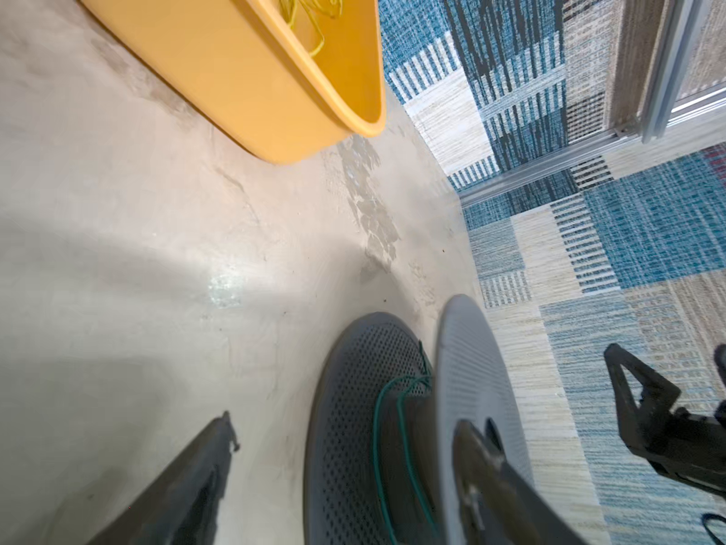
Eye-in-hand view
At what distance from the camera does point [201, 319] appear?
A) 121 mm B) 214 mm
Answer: A
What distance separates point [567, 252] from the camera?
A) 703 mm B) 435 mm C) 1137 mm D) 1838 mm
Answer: A
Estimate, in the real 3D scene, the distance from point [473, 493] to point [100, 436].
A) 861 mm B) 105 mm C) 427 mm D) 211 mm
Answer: B
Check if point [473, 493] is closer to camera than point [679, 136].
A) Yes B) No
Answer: A
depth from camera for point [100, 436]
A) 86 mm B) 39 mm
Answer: A
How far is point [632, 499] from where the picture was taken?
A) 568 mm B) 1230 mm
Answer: A
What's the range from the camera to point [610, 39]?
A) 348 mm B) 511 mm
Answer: B
